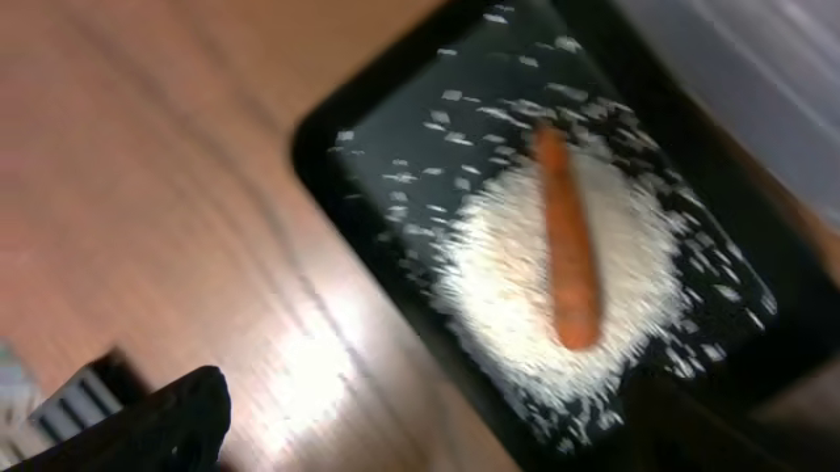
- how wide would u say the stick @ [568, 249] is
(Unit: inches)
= 0.9
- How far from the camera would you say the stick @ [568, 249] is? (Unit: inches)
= 9.2
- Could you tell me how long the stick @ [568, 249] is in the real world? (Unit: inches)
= 4.9
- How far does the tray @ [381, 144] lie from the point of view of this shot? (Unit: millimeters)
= 263
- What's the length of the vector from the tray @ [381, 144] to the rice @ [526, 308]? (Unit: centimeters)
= 13.4
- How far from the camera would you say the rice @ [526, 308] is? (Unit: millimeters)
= 258
